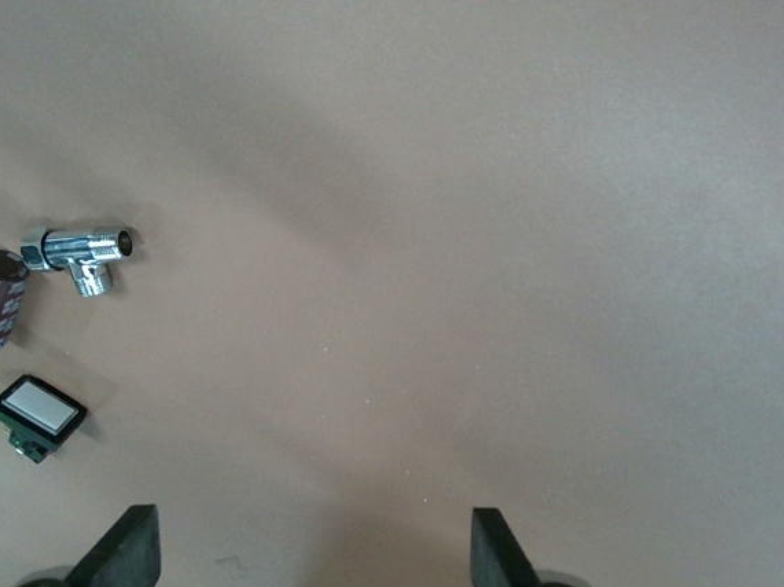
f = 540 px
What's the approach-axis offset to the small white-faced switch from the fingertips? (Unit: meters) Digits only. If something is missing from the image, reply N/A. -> 0.184
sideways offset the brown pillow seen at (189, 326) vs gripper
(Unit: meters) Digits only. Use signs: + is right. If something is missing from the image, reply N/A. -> N/A
